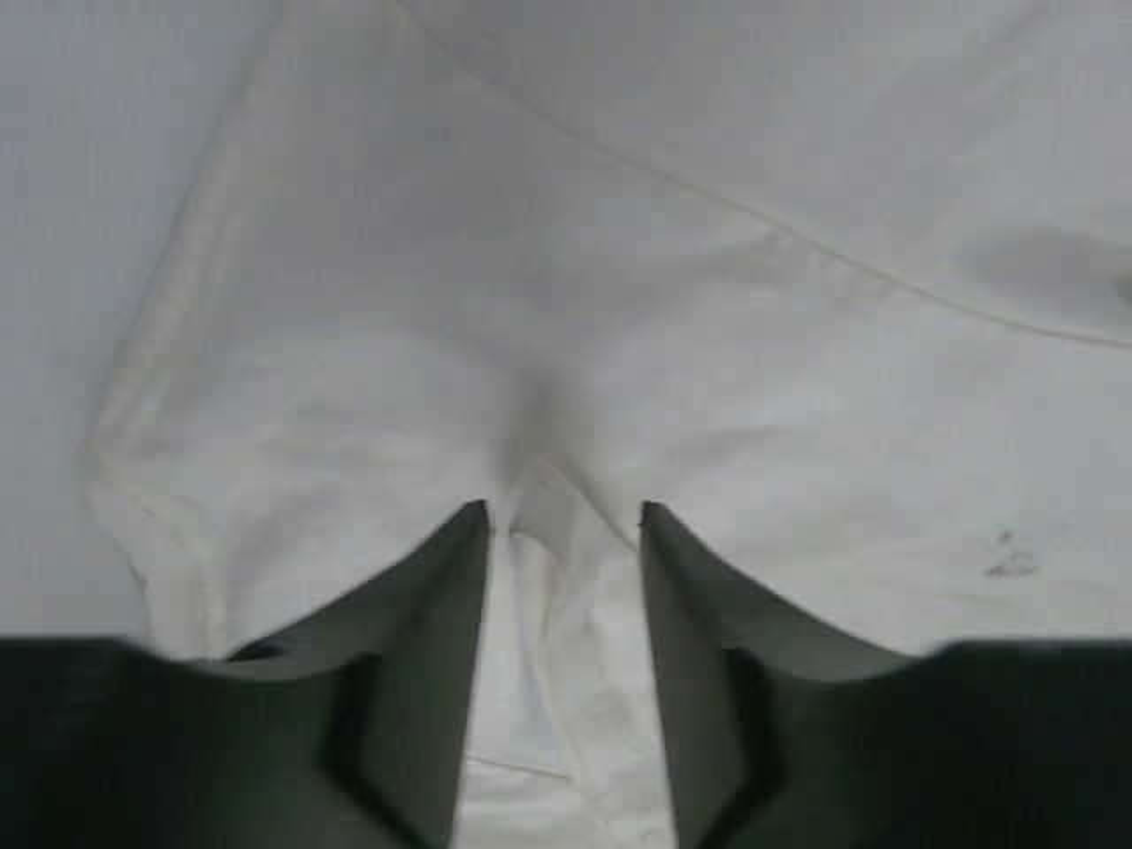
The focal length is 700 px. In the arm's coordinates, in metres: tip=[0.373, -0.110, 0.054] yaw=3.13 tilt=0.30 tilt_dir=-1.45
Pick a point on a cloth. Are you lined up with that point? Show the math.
Cloth: at (566, 354)
Where the gripper would land: (571, 412)
Offset right in the image ≈ -0.001 m
Offset up in the image ≈ 0.016 m
Image right, in the arm's axes = (cos(yaw), sin(yaw)) = (cos(3.13), sin(3.13)) = (-1.000, 0.012)
Image up, in the arm's axes = (-sin(yaw), cos(yaw)) = (-0.012, -1.000)
Move = offset right * image right + offset up * image up = -0.001 * (-1.000, 0.012) + 0.016 * (-0.012, -1.000) = (0.001, -0.016) m
Target = tip + move = (0.373, -0.110) + (0.001, -0.016) = (0.374, -0.126) m
Distance to move = sqrt(0.001^2 + (-0.016)^2) = 0.016 m
Lined up (within 0.02 m)? 0.016 < 0.02, so yes
